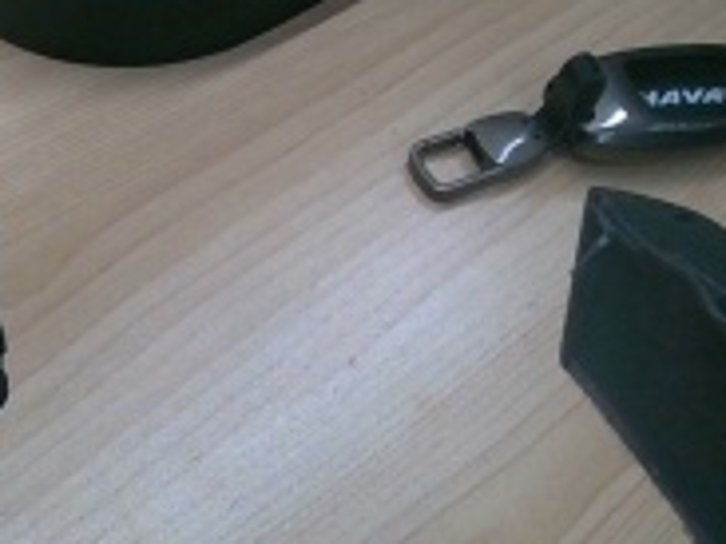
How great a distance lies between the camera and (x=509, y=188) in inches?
10.78

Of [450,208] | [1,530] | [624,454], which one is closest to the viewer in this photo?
[1,530]

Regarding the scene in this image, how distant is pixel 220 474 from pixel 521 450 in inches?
3.01

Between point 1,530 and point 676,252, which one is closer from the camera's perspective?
point 676,252

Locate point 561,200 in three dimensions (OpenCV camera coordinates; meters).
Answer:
(0.059, -0.022, 0.275)

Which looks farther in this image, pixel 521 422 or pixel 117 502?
pixel 521 422

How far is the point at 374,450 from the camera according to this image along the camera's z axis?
0.722ft

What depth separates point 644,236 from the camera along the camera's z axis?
10.0cm

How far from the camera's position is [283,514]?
8.15 inches

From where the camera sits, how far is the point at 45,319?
223 millimetres

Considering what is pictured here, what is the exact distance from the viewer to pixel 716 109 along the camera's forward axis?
284 mm

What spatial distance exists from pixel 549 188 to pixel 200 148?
0.356 ft

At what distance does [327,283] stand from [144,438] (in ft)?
0.221

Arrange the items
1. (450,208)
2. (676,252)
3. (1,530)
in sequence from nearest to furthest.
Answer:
(676,252) → (1,530) → (450,208)

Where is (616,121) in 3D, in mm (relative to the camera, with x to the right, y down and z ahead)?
(75, -46, 272)

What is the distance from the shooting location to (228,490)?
0.208 metres

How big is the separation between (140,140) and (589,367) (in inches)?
7.26

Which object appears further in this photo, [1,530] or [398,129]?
[398,129]

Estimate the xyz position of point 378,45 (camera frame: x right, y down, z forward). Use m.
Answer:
(0.005, -0.078, 0.301)

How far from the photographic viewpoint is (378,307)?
0.797 feet

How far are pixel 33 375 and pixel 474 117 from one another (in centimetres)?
16.1

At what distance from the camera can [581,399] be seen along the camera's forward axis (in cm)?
23.8
